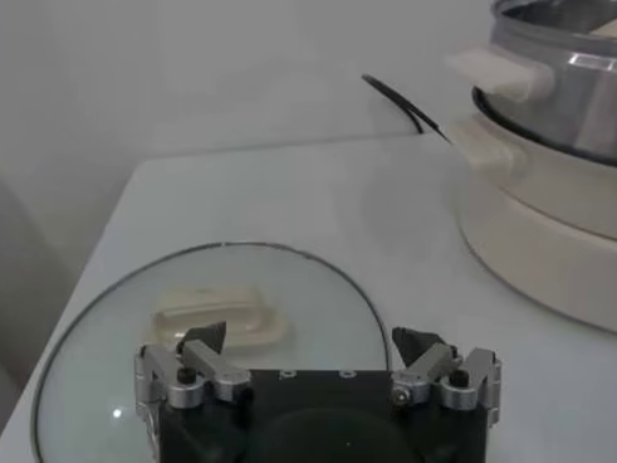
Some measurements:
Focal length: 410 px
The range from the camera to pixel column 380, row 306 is 39.2 centimetres.
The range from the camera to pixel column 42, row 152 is 60.5 centimetres.
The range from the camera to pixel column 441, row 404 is 14.9 centimetres.
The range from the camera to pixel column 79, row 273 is 74.1 centimetres.
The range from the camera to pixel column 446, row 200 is 53.0 centimetres.
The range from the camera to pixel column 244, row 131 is 63.7 centimetres.
